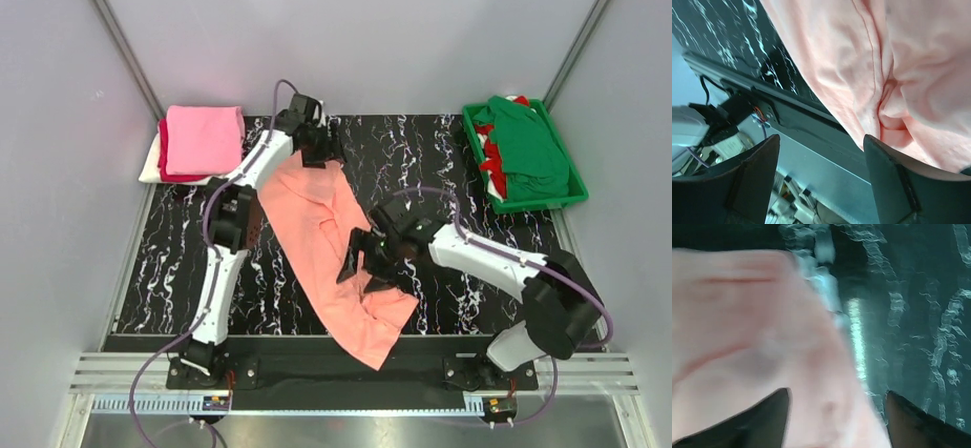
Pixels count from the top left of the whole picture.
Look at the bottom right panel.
Along the gripper's forward direction, how far do the fingertips have left to the blurred peach cloth near (726, 332)? Reply in plain English.
Answer: 30 millimeters.
How far do I shift left or right to line up with the blurred peach cloth near (726, 332)? Reply in plain English.
Answer: Roughly 66 millimeters to the left for the blurred peach cloth near (726, 332).
